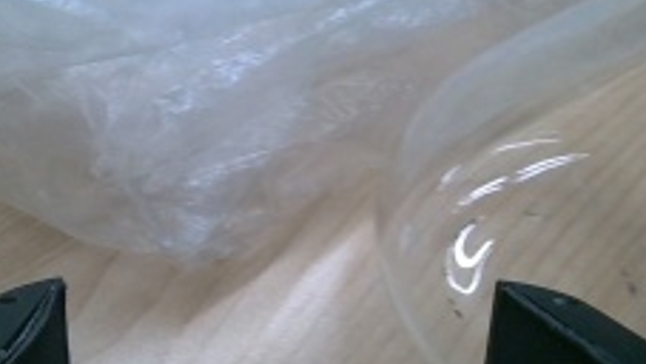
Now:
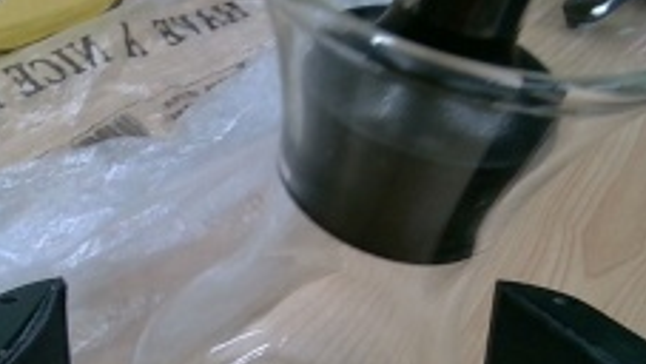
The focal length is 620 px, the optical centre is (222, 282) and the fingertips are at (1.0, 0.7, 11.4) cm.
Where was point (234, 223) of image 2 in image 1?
[515, 2]
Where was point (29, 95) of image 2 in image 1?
out of view
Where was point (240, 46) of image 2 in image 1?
out of view
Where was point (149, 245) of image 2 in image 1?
[416, 11]
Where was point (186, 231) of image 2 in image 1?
[461, 2]
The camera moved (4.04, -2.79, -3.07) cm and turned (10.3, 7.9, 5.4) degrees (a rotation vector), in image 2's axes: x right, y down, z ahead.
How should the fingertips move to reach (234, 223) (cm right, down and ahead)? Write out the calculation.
Same point in image 1: (515, 2)
Lens distortion: small
Corrected for the turn = (515, 2) rotated by (-10.3, -7.9, -5.4) degrees = (383, 118)
Shift in x = 383 - 234 = 149 px
Pixels from centre = 383 - 222 = 161 px
Depth = (focal length × move right - pixels from centre × move ahead) / shift = (620 × 4.04 - 161 × (-3.07)) / 149 = (2504.8 - (-494.27)) / 149 = 2999.07 / 149 = 20.1 cm
Right of the camera = (x - centre x) × depth / focal length = (234 - 222) × 20.1 / 620 = 0.4 cm
Down from the camera = (y - centre y) × depth / focal length = (223 - 282) × 20.1 / 620 = -1.9 cm
Offset = (right, down, depth) - fingertips = (0.4, -1.9, 20.1) - (1.0, 0.7, 11.4) = (-0.6, -2.6, 8.7) cm
If I closed now, would that point be between the fingertips? no
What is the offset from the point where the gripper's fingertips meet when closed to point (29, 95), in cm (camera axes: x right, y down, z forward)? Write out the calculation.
Same point in image 1: out of view, so can't triangulate
Depth by eye ≈ 26.0 cm
Right of the camera = (x - centre x) × depth / focal length = (29 - 222) × 26.0 / 620 = -8.1 cm
Down from the camera = (y - centre y) × depth / focal length = (95 - 282) × 26.0 / 620 = -7.8 cm
Offset = (right, down, depth) - fingertips = (-8.1, -7.8, 26.0) - (1.0, 0.7, 11.4) = (-9.1, -8.5, 14.6) cm
If I closed now, would that point be between the fingertips? no
